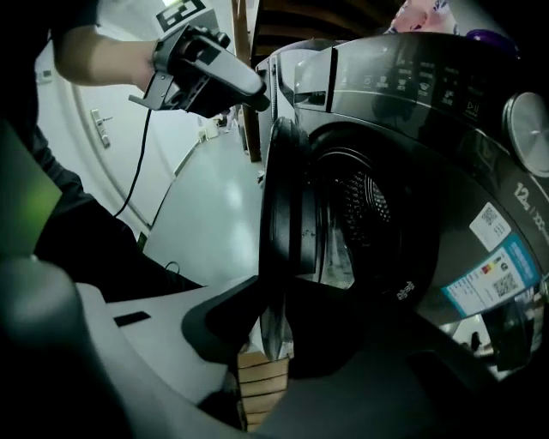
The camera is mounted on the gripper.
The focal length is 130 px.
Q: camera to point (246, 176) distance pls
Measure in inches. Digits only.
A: 58.1
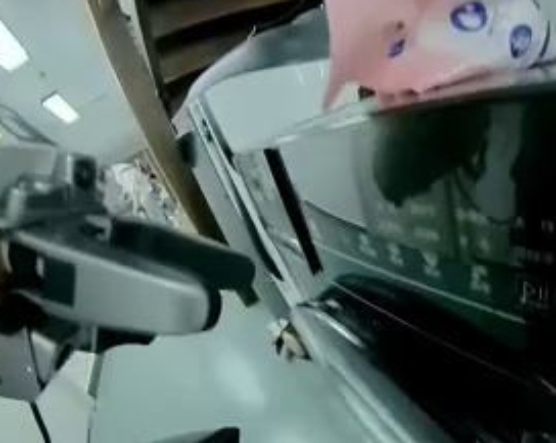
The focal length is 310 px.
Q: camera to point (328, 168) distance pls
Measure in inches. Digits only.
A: 7.7
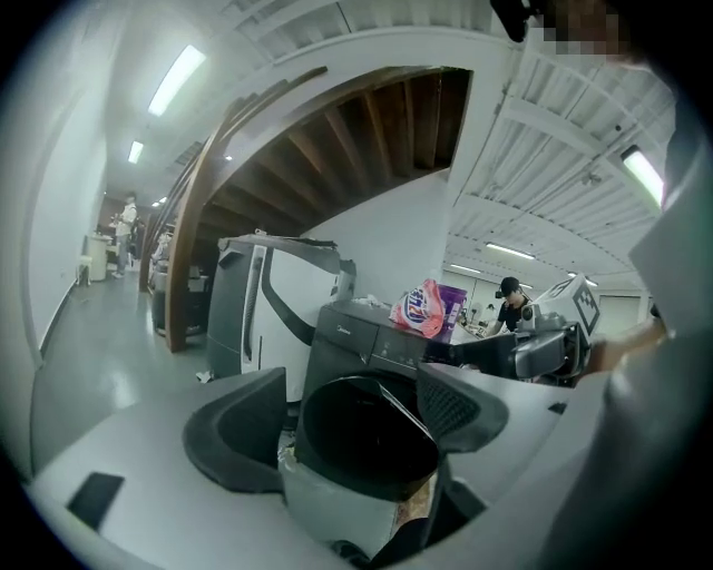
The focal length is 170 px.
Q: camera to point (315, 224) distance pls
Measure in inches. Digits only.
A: 80.6
